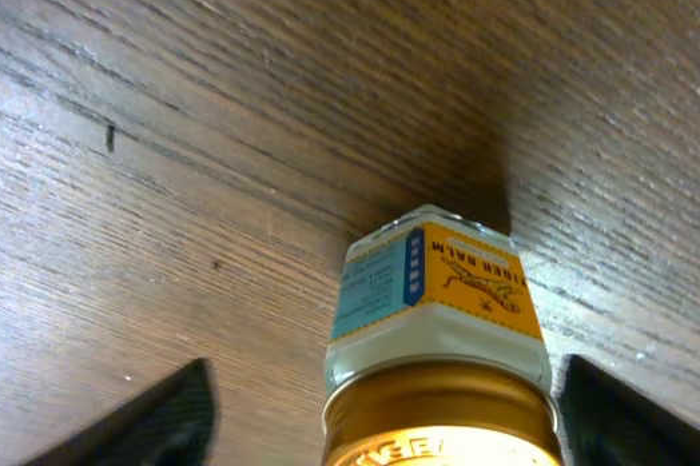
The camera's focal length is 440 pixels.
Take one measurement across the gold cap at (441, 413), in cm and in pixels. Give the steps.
Actual size ≈ 3.6 cm
Edges: (325, 413), (552, 413)
Size in pixels = 552 − 325 = 227 px
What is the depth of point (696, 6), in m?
0.072
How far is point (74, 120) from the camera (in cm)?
9.0
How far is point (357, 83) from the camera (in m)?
0.083
